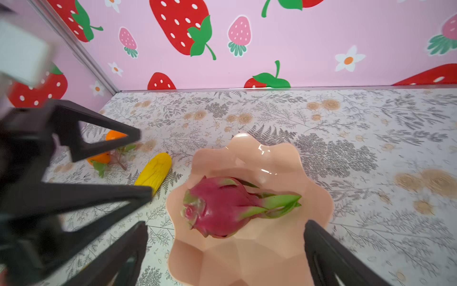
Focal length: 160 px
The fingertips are twenty-one centimetres off the table.
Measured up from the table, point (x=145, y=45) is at fifteen centimetres.
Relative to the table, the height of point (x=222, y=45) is twelve centimetres.
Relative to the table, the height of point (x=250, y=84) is zero centimetres.
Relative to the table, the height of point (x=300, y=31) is thirteen centimetres.
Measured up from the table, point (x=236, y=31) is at fifteen centimetres.
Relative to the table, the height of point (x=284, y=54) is eight centimetres.
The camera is thirty-one centimetres above the table.
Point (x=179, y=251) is five centimetres above the table.
